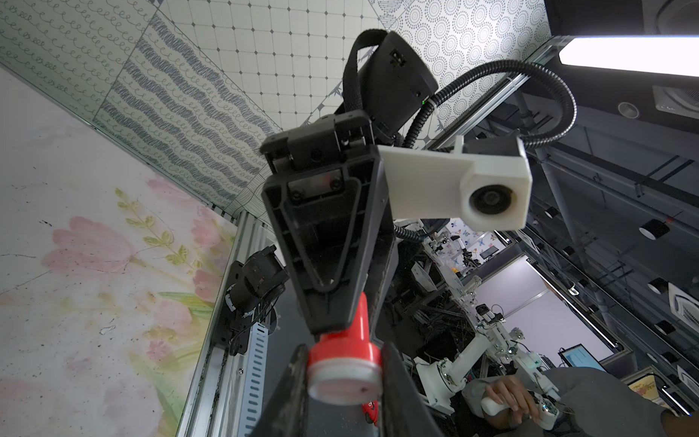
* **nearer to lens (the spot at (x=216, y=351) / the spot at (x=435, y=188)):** The spot at (x=435, y=188)
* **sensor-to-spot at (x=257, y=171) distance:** 72.5 centimetres
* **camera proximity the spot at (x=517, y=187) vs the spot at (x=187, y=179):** The spot at (x=517, y=187)
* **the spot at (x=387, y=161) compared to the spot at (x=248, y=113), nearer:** The spot at (x=387, y=161)
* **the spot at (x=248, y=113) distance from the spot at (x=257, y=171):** 15.0 centimetres
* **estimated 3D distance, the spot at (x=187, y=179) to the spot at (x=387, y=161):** 73.4 centimetres
